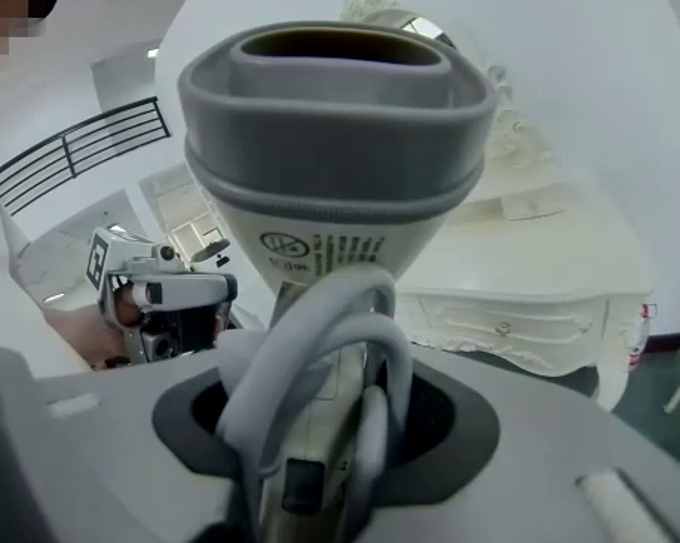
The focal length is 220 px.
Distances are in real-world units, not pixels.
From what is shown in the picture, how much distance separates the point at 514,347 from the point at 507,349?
2.0cm

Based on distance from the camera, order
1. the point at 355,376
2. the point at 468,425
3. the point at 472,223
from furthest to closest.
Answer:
the point at 472,223, the point at 355,376, the point at 468,425

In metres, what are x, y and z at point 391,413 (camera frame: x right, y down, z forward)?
(0.020, 0.056, 0.083)

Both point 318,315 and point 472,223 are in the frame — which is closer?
point 318,315

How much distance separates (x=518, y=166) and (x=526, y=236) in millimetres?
253

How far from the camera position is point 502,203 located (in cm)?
55.2

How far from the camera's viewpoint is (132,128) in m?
2.27

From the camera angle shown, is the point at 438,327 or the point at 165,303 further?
the point at 438,327

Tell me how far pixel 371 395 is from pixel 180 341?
21.1 centimetres

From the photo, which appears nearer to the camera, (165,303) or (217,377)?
(217,377)

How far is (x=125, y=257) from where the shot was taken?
0.580 ft

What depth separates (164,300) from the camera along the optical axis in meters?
0.16

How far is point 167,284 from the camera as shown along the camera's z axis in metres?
0.16

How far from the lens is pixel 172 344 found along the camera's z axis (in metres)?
0.20

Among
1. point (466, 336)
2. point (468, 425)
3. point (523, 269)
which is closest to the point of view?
point (468, 425)

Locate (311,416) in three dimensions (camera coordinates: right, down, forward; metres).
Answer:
(-0.010, 0.056, 0.080)

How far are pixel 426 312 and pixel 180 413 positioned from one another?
1.927ft

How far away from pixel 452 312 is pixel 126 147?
4440 mm

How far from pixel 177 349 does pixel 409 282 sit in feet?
1.74

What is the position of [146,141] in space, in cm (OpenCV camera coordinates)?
(-311.1, -196.6, 246.3)

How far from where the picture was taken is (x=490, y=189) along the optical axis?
57.2 cm

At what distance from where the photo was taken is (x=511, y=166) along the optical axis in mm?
556

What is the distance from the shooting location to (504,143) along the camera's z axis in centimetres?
52.8
